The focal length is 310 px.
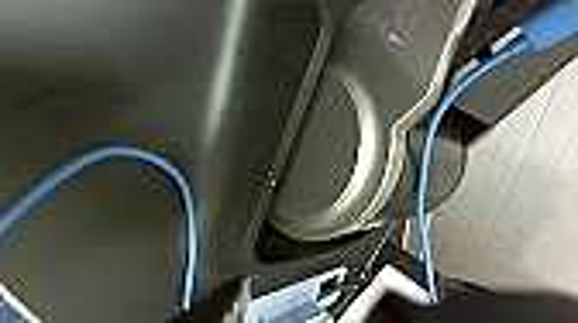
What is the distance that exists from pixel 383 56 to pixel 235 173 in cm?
11.3

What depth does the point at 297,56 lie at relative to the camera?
0.180 m

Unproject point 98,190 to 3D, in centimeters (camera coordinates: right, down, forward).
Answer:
(-9.4, 1.0, 15.6)

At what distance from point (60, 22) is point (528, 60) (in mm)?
237

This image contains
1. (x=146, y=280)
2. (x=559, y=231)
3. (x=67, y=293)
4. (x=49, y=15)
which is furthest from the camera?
(x=559, y=231)

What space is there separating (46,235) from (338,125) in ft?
0.519

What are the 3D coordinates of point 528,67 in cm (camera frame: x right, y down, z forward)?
(14.6, -6.2, 18.4)

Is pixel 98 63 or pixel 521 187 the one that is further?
pixel 521 187

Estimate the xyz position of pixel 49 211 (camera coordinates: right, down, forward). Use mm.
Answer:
(-108, 19, 142)

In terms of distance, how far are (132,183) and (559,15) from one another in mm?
210

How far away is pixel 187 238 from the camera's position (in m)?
0.208

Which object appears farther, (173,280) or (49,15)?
(173,280)

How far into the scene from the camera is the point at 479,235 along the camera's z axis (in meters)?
1.281

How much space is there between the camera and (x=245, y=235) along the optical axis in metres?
0.210

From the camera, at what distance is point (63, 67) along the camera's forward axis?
0.436ft

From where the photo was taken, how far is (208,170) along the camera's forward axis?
7.83 inches

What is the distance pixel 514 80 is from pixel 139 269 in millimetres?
262

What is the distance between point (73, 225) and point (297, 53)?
150 mm

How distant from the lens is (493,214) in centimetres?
116.8

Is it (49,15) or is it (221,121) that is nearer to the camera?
(49,15)

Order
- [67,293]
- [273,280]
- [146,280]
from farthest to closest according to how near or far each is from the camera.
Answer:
[273,280]
[146,280]
[67,293]

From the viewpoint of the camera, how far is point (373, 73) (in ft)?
0.568

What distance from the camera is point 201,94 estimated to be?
0.595ft
